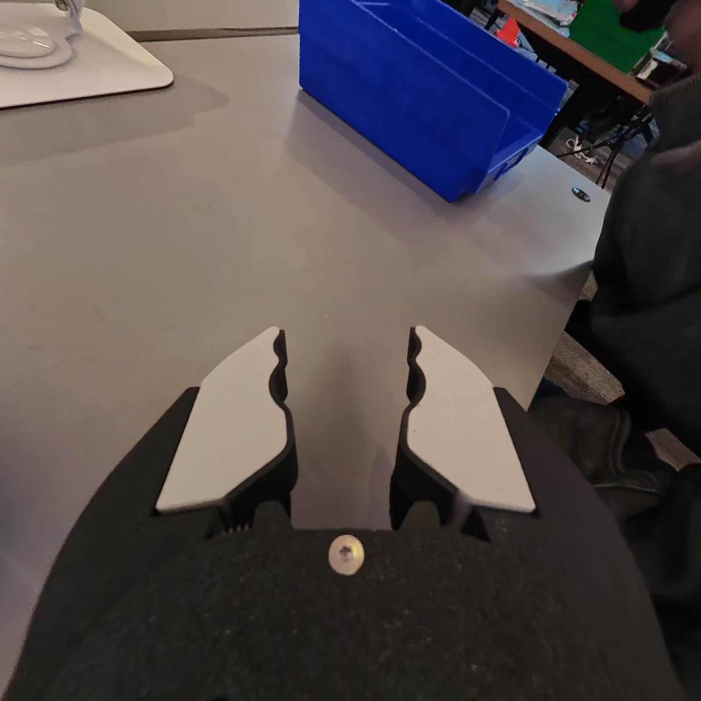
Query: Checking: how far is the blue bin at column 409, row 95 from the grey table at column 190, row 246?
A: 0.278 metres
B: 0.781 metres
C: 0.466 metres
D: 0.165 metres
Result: A: 0.278 metres
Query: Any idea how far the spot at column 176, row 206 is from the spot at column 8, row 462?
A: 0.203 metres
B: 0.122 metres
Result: A: 0.203 metres
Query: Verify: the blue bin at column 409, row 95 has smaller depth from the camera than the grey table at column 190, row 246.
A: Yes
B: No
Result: B: No
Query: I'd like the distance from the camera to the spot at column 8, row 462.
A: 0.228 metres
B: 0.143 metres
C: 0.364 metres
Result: B: 0.143 metres
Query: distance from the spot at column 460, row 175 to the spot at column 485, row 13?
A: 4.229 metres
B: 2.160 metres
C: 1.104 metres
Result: A: 4.229 metres
